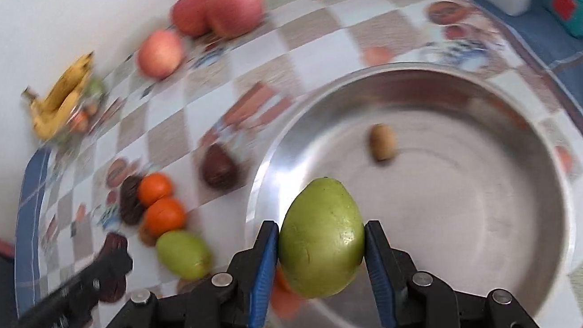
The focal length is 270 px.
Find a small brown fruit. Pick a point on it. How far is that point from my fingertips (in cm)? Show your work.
Where the fingertips would meet: pixel (320, 233), depth ≈ 12.9 cm
Small brown fruit: pixel (382, 138), depth ≈ 20.2 cm
Forward = object depth - fingertip depth = 20.2 - 12.9 = 7.3 cm
Right of the fingertips ≈ 4.7 cm
Down from the fingertips ≈ -5.1 cm
Total distance = √(forward² + right² + down²) = √(7.3² + 4.7² + (-5.1)²) = 10.1 cm
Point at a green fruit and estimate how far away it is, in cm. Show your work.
Location: (320, 247)
Opposite edges: (279, 237), (363, 237)
Apparent size = 363 - 279 = 84 px
Physical size ≈ 3.5 cm
Depth = focal length · physical size / apparent size = 270 · 3.5 / 84 = 11.2 cm
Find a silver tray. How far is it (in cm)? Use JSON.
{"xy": [471, 194], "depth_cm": 18.5}
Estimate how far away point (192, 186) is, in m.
0.25
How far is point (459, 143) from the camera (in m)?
0.20
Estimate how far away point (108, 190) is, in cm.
28.8
